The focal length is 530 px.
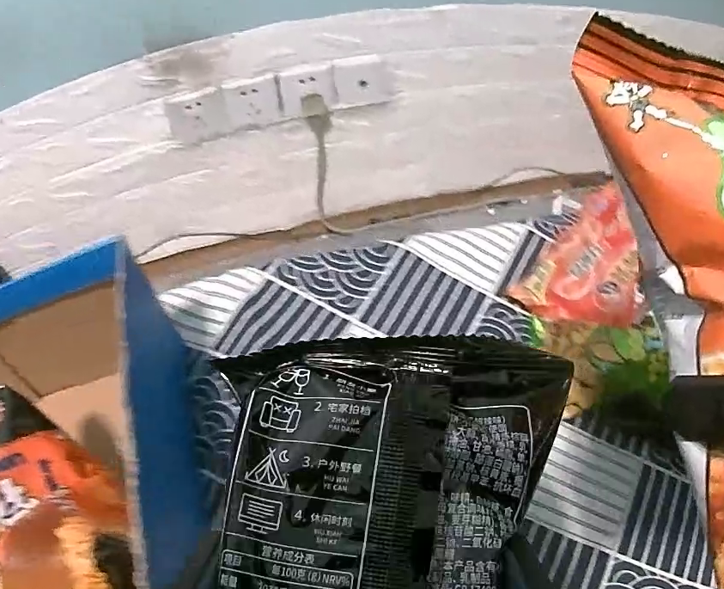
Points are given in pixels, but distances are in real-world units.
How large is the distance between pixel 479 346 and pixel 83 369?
1.006 feet

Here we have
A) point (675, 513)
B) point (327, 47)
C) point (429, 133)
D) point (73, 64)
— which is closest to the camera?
point (675, 513)

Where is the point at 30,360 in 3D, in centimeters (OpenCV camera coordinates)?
(-22.7, 3.5, 30.9)

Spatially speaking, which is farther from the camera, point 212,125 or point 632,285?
point 212,125

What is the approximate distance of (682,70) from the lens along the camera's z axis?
0.391 ft

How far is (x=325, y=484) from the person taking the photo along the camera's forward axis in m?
0.10

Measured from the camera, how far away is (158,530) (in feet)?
0.59

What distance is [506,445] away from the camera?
11.0cm

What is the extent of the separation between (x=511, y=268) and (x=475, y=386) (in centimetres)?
29.8

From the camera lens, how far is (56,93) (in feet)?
2.10

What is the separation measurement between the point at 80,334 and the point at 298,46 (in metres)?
0.57

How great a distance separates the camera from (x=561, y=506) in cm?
28.5

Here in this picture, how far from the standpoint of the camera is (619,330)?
302mm

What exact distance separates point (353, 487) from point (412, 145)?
0.85 meters

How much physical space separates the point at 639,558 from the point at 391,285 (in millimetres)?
251

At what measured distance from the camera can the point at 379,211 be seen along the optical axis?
0.98m

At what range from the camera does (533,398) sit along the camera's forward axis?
0.391 feet

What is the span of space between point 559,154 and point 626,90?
3.124 ft

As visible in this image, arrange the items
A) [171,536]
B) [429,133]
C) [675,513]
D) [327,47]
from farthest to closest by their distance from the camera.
[429,133] > [327,47] > [675,513] > [171,536]

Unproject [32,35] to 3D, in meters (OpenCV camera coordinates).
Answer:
(-0.442, -0.386, 0.564)

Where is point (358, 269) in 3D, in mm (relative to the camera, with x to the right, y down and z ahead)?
(-2, -18, 387)

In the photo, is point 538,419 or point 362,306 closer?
point 538,419

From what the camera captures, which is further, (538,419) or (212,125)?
(212,125)
